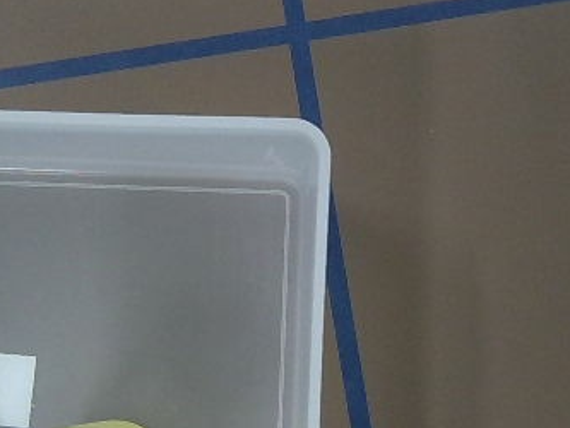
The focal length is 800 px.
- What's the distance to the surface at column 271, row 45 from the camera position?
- 41.0cm
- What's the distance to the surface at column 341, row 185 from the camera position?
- 40.2cm
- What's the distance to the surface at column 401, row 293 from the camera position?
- 39.6cm
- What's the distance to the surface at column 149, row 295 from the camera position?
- 39.7cm
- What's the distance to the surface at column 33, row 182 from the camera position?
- 40.3cm
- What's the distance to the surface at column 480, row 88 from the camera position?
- 40.5cm
